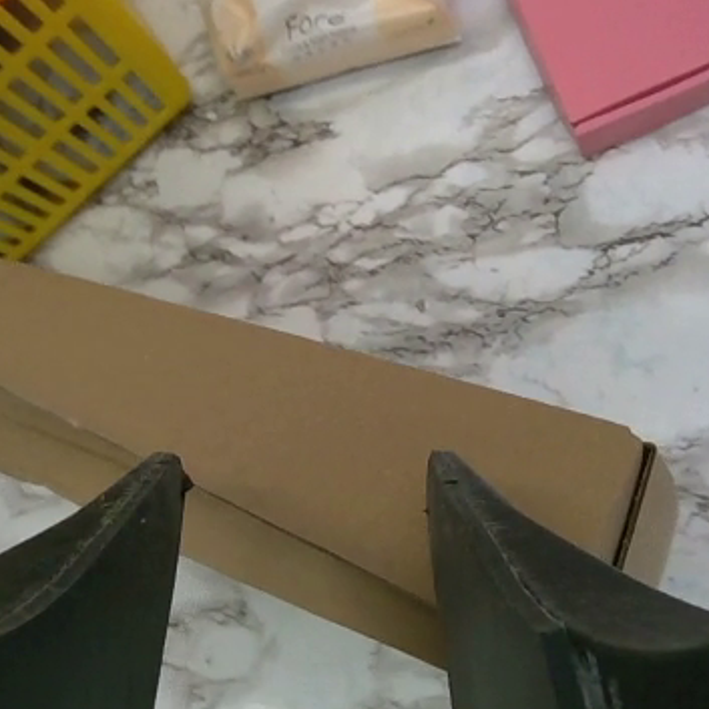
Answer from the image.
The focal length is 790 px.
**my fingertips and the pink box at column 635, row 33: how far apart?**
30.5 cm

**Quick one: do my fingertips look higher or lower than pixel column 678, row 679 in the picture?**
higher

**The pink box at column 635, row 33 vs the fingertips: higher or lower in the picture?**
higher

